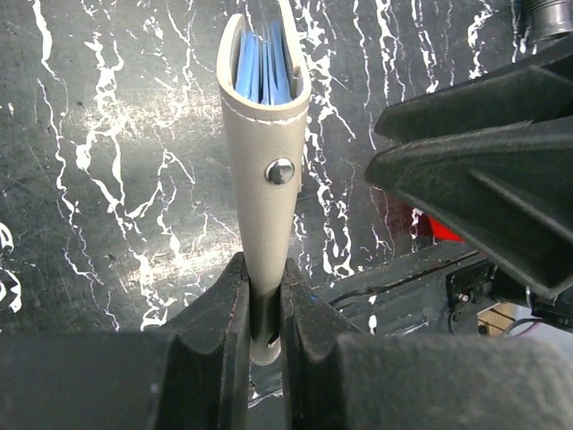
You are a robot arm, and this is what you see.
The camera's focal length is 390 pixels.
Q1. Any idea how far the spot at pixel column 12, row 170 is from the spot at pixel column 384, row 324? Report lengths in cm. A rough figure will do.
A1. 43 cm

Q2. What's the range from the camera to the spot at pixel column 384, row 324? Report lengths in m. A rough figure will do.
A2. 0.49 m

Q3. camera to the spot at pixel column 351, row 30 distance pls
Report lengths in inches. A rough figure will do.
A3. 17 in

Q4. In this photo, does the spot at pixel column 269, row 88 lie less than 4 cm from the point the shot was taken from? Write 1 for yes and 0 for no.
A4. 0

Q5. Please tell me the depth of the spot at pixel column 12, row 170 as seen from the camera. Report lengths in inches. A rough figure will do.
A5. 12 in

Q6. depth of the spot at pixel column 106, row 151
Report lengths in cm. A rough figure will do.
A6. 33 cm

